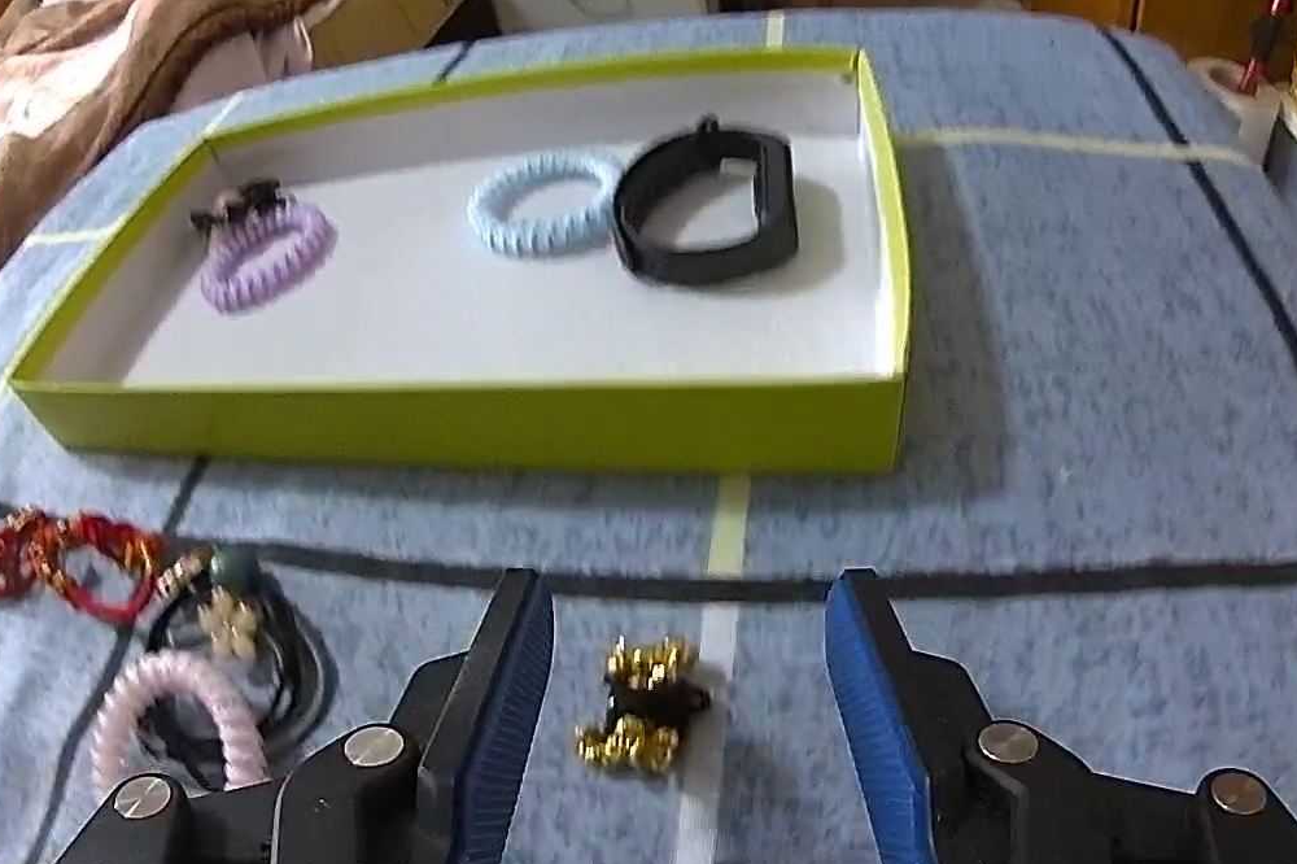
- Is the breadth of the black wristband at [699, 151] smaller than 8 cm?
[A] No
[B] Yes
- [B] Yes
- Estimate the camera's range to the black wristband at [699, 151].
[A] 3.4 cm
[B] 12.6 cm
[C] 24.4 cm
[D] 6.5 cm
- [C] 24.4 cm
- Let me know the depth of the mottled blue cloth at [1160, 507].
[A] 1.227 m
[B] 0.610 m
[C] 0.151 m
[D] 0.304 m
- [C] 0.151 m
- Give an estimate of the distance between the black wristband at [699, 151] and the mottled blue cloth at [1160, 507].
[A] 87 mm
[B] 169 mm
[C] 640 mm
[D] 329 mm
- [B] 169 mm
